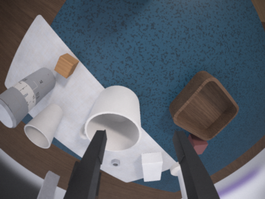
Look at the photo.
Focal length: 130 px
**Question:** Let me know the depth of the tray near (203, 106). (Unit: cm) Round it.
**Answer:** Around 26 cm.

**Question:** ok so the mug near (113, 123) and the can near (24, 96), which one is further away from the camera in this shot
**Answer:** Farther: the mug

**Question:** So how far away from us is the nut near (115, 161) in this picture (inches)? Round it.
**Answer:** It's 14 in away.

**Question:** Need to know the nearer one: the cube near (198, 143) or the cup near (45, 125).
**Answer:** The nearer one is the cup.

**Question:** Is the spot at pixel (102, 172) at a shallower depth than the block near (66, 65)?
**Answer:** no

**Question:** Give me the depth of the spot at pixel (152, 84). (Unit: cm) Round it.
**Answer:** Approximately 23 cm.

